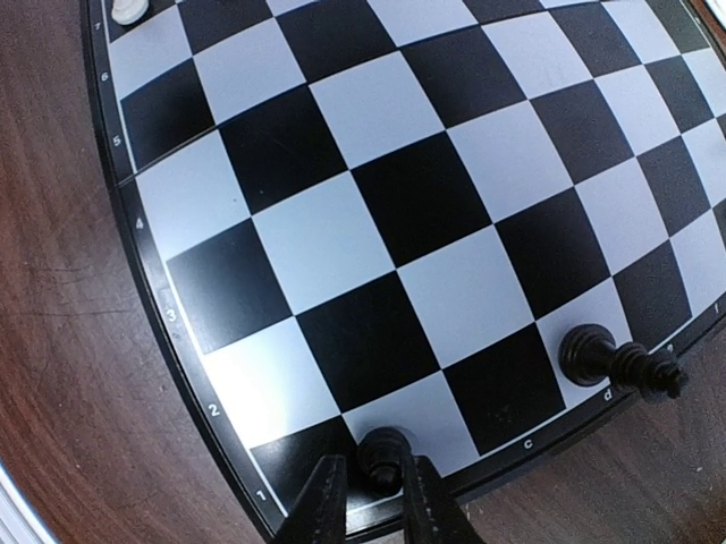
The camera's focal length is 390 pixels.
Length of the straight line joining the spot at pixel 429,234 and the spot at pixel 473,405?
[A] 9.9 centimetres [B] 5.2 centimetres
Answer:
B
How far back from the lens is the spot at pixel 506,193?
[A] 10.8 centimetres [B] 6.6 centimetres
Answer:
A
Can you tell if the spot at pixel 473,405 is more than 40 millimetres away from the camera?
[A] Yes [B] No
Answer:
A
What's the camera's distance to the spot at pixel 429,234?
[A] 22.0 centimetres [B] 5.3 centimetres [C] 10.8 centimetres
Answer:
C
